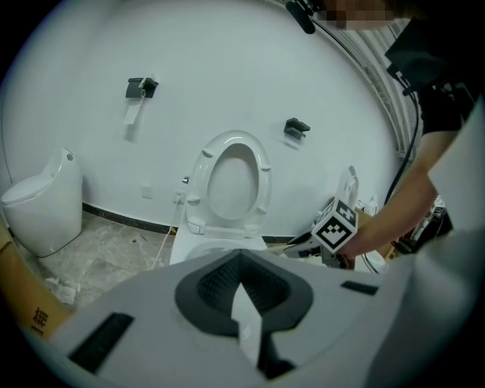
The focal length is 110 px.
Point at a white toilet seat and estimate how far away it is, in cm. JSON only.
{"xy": [208, 223], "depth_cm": 45.3}
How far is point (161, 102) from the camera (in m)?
0.531
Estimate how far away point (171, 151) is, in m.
0.661
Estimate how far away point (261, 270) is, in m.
0.075
